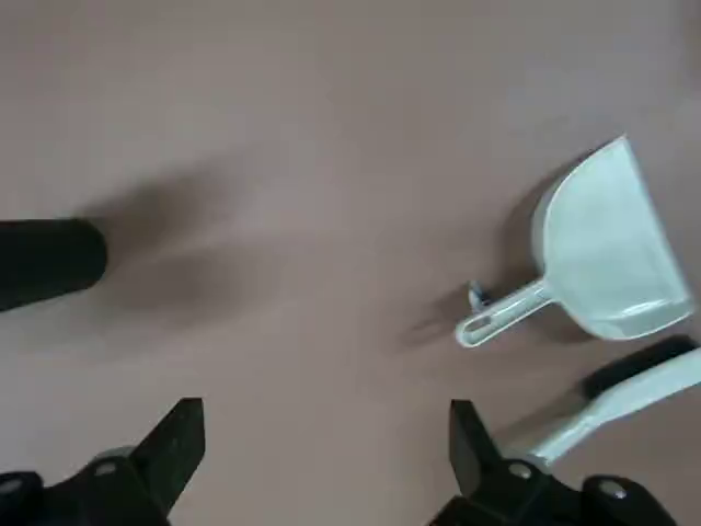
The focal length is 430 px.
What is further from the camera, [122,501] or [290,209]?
[290,209]

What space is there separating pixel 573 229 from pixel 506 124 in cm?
15.6

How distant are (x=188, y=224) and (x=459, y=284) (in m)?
0.359

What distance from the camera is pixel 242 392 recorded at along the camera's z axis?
1.899 feet

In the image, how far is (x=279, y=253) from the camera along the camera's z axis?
55.2 cm

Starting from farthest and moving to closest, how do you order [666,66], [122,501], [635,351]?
[635,351] → [666,66] → [122,501]

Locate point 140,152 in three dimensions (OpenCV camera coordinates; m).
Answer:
(-0.270, -0.149, 0.539)

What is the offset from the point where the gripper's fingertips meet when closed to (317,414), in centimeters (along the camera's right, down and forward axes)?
(-4.0, 14.8, 42.4)

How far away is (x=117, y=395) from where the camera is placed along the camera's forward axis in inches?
23.04

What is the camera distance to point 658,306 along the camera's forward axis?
53.9 centimetres

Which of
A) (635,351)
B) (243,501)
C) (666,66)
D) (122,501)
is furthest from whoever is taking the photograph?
(243,501)

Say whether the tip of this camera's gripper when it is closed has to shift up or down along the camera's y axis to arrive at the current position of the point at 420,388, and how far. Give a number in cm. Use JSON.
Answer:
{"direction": "down", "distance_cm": 11.0}

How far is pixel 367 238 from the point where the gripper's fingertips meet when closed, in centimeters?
40.1

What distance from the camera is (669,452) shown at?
57.3cm

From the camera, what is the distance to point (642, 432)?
57.0 cm

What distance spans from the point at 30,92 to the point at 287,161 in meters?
0.337

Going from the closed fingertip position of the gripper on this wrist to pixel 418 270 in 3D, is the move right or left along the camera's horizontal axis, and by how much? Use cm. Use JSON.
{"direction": "right", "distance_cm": 9.4}

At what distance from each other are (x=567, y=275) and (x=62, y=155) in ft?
2.188

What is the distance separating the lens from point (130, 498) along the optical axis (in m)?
0.084

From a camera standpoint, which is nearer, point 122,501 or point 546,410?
point 122,501

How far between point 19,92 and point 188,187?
0.796ft

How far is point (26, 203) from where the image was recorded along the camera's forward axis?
552 millimetres

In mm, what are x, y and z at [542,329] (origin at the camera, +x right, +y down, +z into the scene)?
(250, 79, 556)

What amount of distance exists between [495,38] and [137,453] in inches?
22.18

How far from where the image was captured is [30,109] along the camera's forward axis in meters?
0.535

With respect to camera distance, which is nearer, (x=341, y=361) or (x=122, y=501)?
(x=122, y=501)

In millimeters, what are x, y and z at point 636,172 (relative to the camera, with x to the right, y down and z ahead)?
(352, -120, 522)
